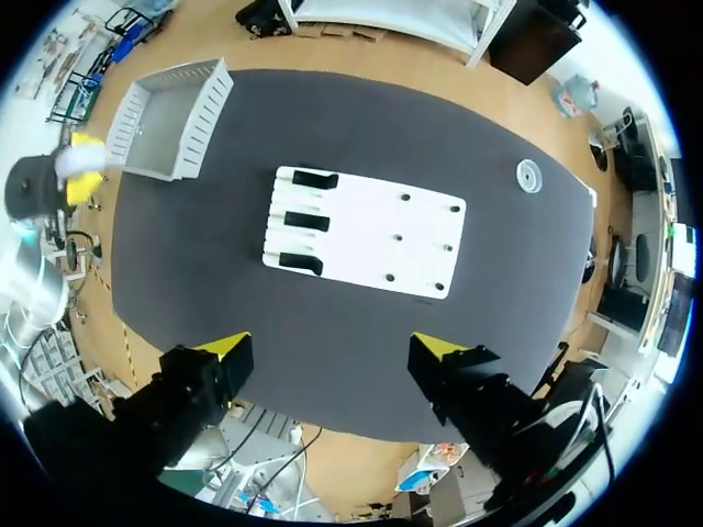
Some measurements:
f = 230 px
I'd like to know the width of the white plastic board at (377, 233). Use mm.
156 mm
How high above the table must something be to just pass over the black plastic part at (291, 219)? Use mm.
36 mm
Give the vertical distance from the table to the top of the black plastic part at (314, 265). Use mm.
36 mm
